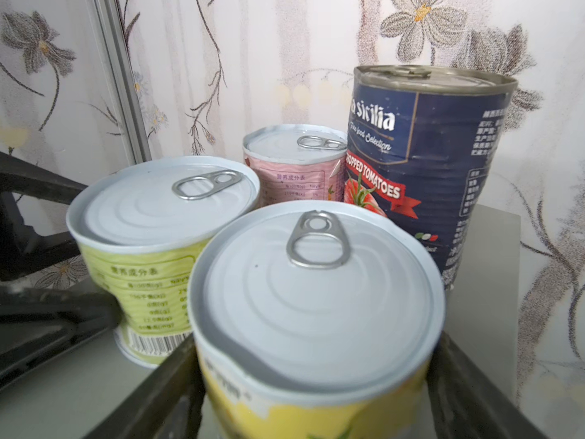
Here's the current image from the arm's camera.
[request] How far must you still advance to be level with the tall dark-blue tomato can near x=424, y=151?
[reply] 2.0 inches or so.
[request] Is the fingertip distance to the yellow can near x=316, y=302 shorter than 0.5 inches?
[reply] no
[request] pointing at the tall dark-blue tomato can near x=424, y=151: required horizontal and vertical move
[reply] Slide 1.9 inches right and 1.8 inches up.
